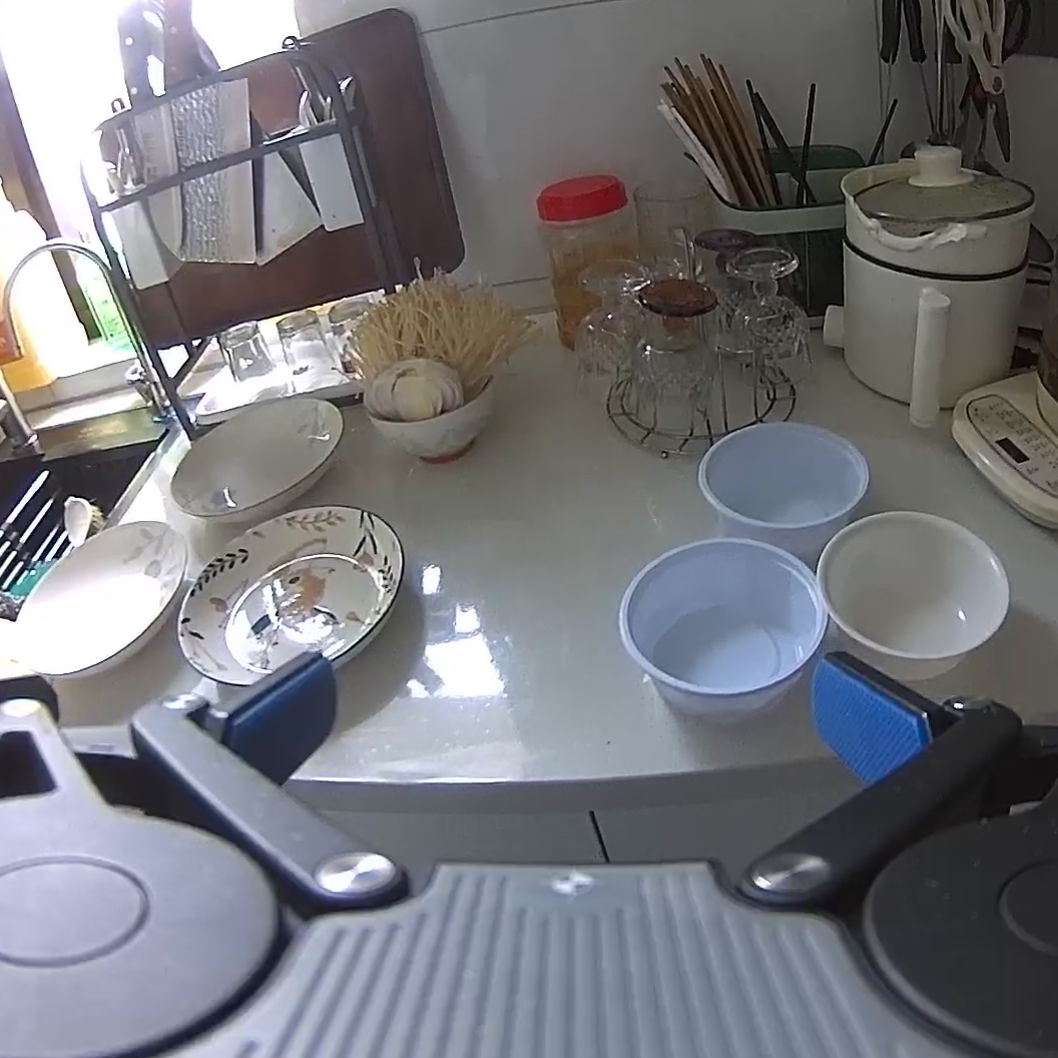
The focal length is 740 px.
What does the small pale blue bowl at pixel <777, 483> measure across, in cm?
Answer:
11.6 cm
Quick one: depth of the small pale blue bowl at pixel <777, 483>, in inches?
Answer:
21.3 in
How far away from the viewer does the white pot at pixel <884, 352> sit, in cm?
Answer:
60.0 cm
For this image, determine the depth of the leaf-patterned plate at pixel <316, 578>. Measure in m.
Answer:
0.543 m
